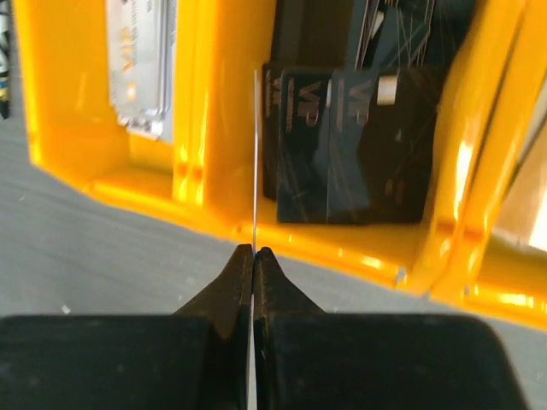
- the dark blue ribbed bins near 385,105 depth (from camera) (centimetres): not in this picture
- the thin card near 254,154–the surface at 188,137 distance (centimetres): 4.8
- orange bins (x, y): 219,128
